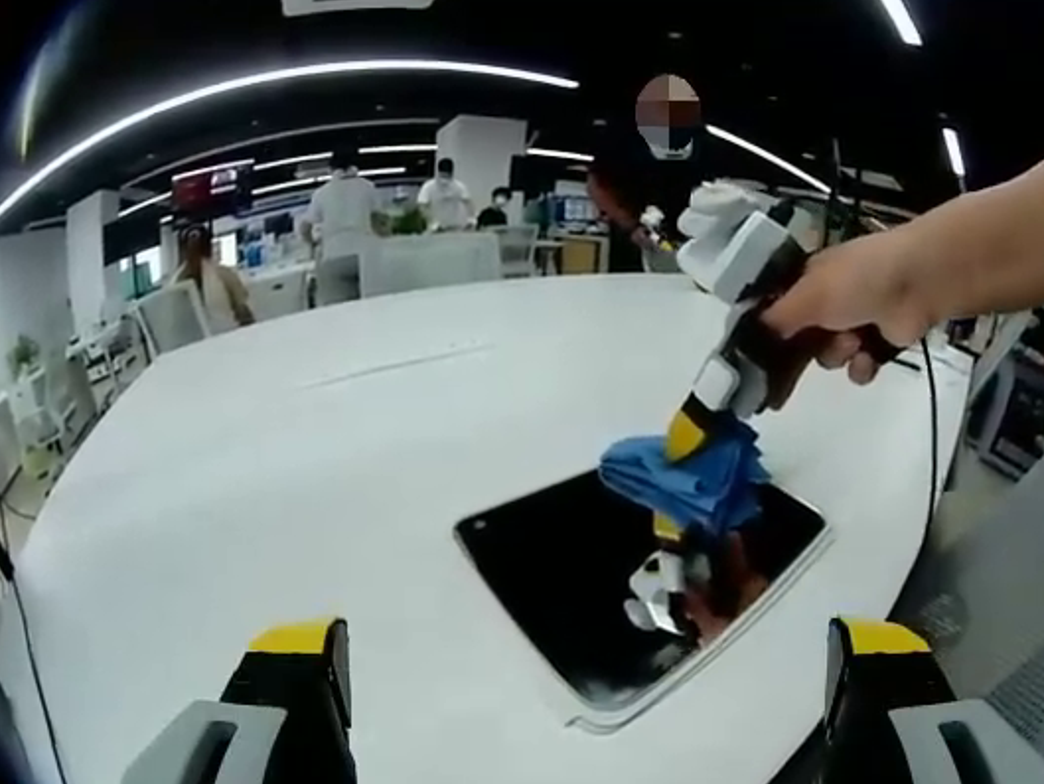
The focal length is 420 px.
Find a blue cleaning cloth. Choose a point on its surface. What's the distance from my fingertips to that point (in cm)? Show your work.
Where the fingertips would meet: at (571, 617), depth ~ 12.4 cm
Blue cleaning cloth: at (707, 490), depth ~ 27.7 cm
Forward = object depth - fingertip depth = 27.7 - 12.4 = 15.3 cm
Right of the fingertips ~ 9.0 cm
Down from the fingertips ~ -2.6 cm
Total distance = sqrt(forward**2 + right**2 + down**2) = sqrt(15.3**2 + 9.0**2 + (-2.6)**2) = 17.9 cm
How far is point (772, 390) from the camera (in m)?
0.250
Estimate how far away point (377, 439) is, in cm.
38.9
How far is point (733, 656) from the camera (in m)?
0.201
